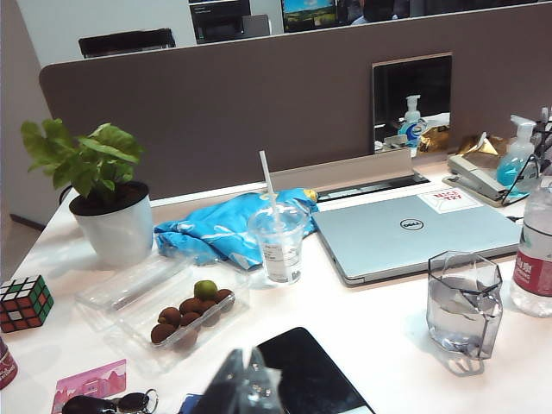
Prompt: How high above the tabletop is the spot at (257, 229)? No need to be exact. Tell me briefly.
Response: The spot at (257, 229) is 10 centimeters above the tabletop.

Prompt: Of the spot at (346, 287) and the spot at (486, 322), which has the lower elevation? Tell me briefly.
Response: Of the spot at (346, 287) and the spot at (486, 322), the spot at (346, 287) is lower.

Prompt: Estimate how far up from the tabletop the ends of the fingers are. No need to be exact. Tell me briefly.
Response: To bring its tips level with the tabletop, the hand must descend 32 centimeters.

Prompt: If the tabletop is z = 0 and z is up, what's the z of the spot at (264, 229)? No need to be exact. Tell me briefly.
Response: Measured up from the tabletop, the spot at (264, 229) is at 10 centimeters.

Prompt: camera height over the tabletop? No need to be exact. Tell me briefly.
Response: The lens's height over the tabletop is 40 centimeters.

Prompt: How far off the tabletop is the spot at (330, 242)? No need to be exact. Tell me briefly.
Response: Measured up from the tabletop, the spot at (330, 242) is at 2 centimeters.

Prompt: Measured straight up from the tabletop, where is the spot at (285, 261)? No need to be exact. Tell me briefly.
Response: The spot at (285, 261) is 5 centimeters above the tabletop.

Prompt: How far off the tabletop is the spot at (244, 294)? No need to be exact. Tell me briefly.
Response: Measured up from the tabletop, the spot at (244, 294) is at 3 centimeters.

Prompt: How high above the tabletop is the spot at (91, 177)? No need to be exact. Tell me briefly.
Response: Measured up from the tabletop, the spot at (91, 177) is at 18 centimeters.

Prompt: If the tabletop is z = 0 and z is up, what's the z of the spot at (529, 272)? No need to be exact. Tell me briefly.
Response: The spot at (529, 272) is 6 centimeters above the tabletop.

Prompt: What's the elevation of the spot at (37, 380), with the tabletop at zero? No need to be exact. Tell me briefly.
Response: Measured up from the tabletop, the spot at (37, 380) is at 0 centimeters.

